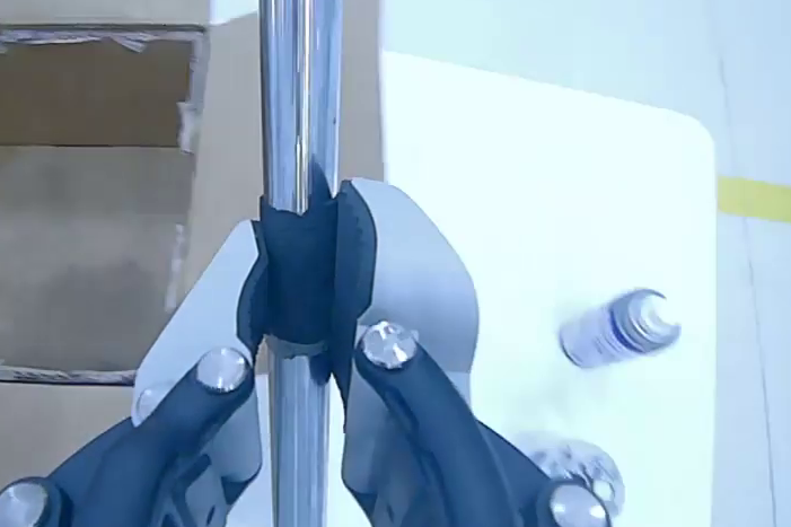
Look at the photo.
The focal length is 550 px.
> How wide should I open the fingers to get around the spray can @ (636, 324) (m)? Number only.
0.040
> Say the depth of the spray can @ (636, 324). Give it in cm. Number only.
35.5
